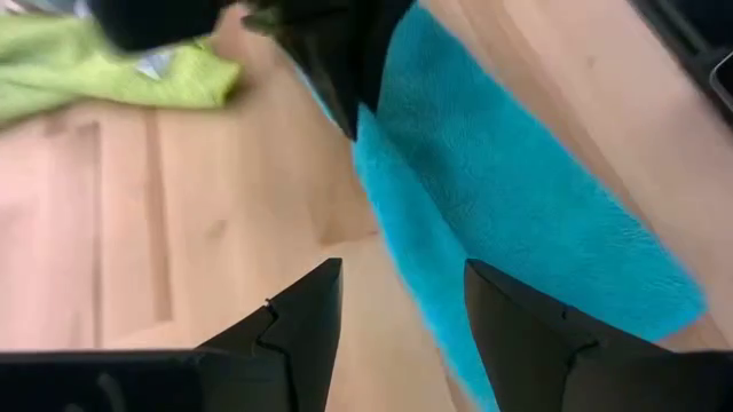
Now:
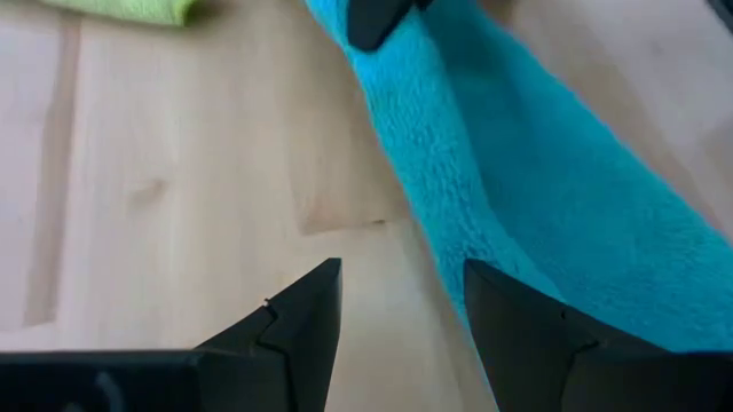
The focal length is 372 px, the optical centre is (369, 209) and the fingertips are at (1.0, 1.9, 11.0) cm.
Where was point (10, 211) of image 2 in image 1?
[134, 253]
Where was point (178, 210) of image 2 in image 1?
[237, 240]
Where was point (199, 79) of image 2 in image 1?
[239, 145]
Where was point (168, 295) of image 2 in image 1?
[239, 300]
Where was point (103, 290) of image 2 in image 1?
[199, 299]
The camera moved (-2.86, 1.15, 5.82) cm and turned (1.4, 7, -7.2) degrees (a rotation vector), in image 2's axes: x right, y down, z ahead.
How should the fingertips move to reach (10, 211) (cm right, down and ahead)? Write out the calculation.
In image 1: (134, 253)
Lens distortion: small
Without the rotation = (134, 253) rotated by (-1.4, -7, 7.2) degrees = (59, 231)
Parallax in x = 59 - 10 = 49 px
Pixels from centre = 59 - 369 = -310 px
Depth = (focal length * move right - pixels from centre * move ahead) / parallax = (372 * (-2.86) - (-310) * 5.82) / 49 = (-1063.92 - (-1804.2)) / 49 = 740.28 / 49 = 15.1 cm
Right of the camera ≈ -14.8 cm
Down from the camera ≈ 0.1 cm
From the fingertips = (right, down, depth) - fingertips = (-14.8, 0.1, 15.1) - (1.0, 1.9, 11.0) = (-15.8, -1.8, 4.1) cm
Would the fingertips close on that exact spot? no
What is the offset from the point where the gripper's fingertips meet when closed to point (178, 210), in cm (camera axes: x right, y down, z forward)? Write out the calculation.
In image 1: (237, 240)
Lens distortion: small
Without the rotation = (237, 240) rotated by (-1.4, -7, 7.2) degrees = (179, 230)
Parallax in y = 230 - 210 = 20 px
Pixels from centre = 230 - 209 = 21 px
Depth = (focal length * move down - pixels from centre * move ahead) / parallax = (372 * 1.15 - 21 * 5.82) / 20 = (427.8 - 122.22) / 20 = 305.58 / 20 = 15.3 cm
Right of the camera = (x - centre x) * depth / focal length = (178 - 369) * 15.3 / 372 = -7.9 cm
Down from the camera = (y - centre y) * depth / focal length = (210 - 209) * 15.3 / 372 = 0.0 cm
From the fingertips = (right, down, depth) - fingertips = (-7.9, 0.0, 15.3) - (1.0, 1.9, 11.0) = (-8.9, -1.9, 4.3) cm
Would the fingertips close on that exact spot? no
